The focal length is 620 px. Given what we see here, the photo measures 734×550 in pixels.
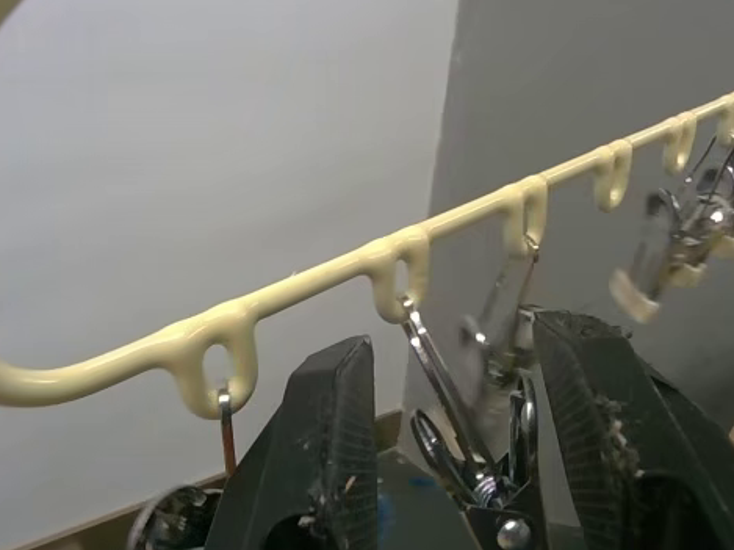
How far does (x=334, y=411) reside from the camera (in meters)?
0.080

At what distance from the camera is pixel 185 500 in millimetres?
136

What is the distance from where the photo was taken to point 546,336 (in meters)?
0.094

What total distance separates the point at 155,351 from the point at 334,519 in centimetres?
4.3

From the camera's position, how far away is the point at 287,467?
0.071m

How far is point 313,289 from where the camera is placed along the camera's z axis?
0.109m

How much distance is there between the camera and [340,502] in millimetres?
69

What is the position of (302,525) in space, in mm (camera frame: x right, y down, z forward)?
(-7, 27, 65)

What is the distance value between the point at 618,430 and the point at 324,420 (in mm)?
36

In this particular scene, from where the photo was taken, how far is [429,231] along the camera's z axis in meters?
0.128

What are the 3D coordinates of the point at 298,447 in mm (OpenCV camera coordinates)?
(-8, 21, 74)

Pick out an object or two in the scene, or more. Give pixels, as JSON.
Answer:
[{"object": "metal clip", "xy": [479, 464]}]

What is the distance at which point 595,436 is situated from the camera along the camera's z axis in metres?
0.070
